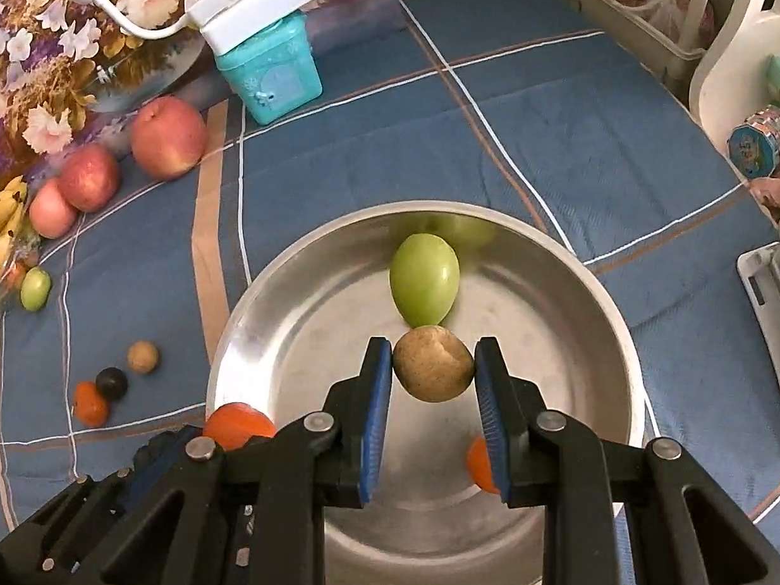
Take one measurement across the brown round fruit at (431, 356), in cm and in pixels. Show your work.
Real size ≈ 2.4 cm
Endpoints: (424, 325), (441, 401)
Size in the image = √((441 − 424)² + (401 − 325)²) = 78 px
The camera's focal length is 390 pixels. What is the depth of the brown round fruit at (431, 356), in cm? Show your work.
Depth = focal length × real size ÷ size in the image = 390 × 2.4 ÷ 78 = 12.0 cm
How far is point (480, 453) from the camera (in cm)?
16.7
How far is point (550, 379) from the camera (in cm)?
19.9
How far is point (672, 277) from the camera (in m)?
0.216
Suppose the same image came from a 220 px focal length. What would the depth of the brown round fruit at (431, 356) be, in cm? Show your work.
Depth = focal length × real size ÷ size in the image = 220 × 2.4 ÷ 78 = 6.8 cm
